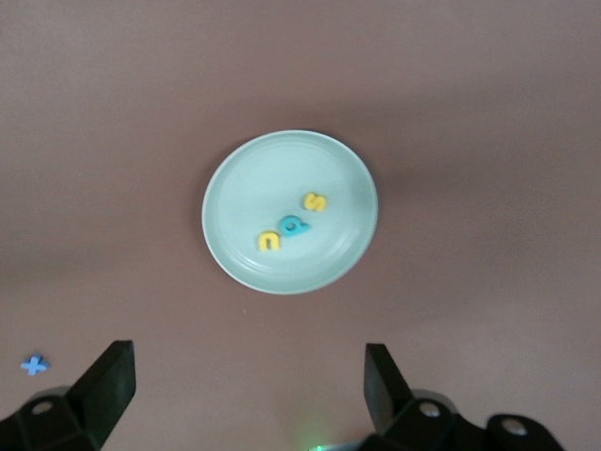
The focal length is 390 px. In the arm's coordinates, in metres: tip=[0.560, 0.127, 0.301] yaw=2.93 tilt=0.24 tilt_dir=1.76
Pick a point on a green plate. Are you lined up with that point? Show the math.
Green plate: pixel (257, 176)
Spot straight below the gripper: (241, 176)
Offset right in the picture ≈ 0.019 m
Offset up in the picture ≈ -0.002 m
Picture right, in the arm's axes = (cos(yaw), sin(yaw)) = (cos(2.93), sin(2.93)) = (-0.978, 0.210)
Picture up, in the arm's axes = (-sin(yaw), cos(yaw)) = (-0.210, -0.978)
Move = offset right × picture right + offset up × picture up = 0.019 × (-0.978, 0.210) + (-0.002) × (-0.210, -0.978) = (-0.018, 0.006) m
Goal = tip + move = (0.560, 0.127) + (-0.018, 0.006) = (0.542, 0.133) m
Distance to move = √((-0.018)² + 0.006²) = 0.019 m
Lined up (within 0.02 m)? 0.019 < 0.02, so yes
